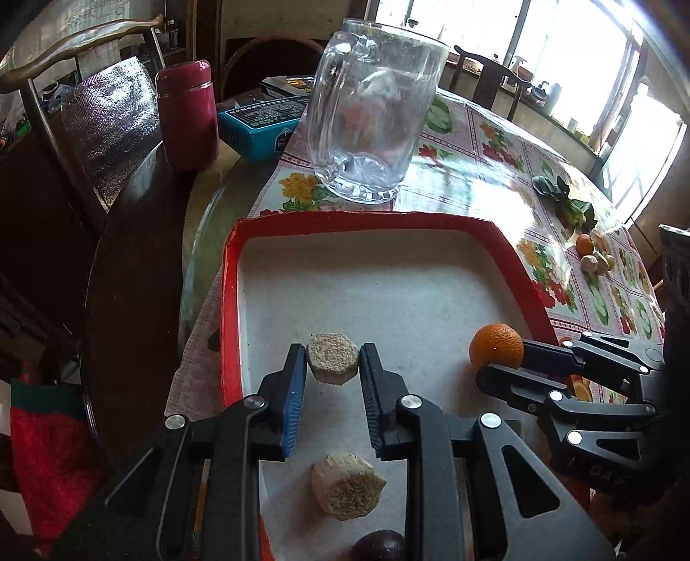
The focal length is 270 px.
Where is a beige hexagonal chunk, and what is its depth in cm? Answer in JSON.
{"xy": [333, 361], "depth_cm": 11.6}
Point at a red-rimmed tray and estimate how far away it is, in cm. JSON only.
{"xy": [229, 276], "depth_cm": 13.0}
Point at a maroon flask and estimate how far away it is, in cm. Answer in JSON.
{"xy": [188, 115], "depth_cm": 21.0}
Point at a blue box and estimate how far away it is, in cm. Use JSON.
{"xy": [259, 125], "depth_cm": 21.6}
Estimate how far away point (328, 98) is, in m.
0.121
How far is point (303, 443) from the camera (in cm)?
11.4
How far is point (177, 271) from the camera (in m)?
0.192
